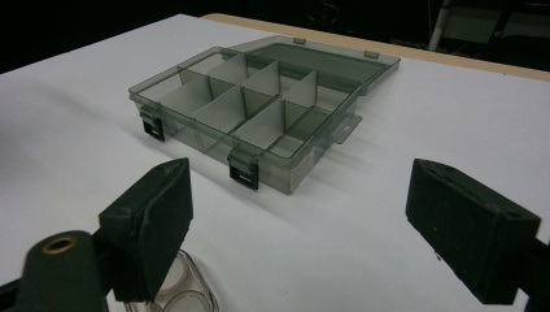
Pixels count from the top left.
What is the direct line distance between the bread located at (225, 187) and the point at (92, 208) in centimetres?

I'd need a view that shows the bread, and this one doesn't.

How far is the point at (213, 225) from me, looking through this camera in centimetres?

20.7 centimetres

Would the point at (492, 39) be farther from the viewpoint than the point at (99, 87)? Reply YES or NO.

YES

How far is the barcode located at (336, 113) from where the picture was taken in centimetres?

I don't see any barcode in this image.

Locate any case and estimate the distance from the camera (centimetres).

(182, 289), 15.5 centimetres

